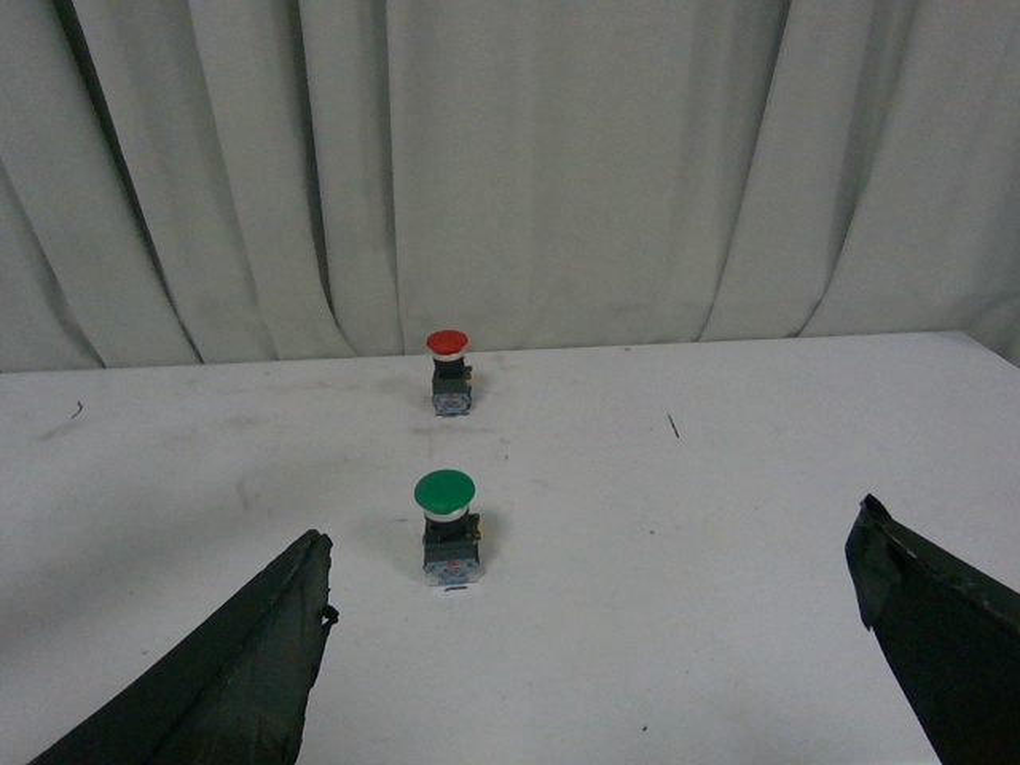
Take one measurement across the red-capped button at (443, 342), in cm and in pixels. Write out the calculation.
Physical size: about 3.6 cm
Endpoints: (427, 342), (467, 342)
Size in the image = 467 - 427 = 40 px
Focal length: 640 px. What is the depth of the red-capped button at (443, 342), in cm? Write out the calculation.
Depth = focal length * physical size / size in the image = 640 * 3.6 / 40 = 57.6 cm
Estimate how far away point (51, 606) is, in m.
0.42
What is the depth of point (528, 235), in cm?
62.8
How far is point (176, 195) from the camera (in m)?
0.59
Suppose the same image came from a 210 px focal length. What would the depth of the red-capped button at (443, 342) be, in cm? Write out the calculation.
Depth = focal length * physical size / size in the image = 210 * 3.6 / 40 = 18.9 cm
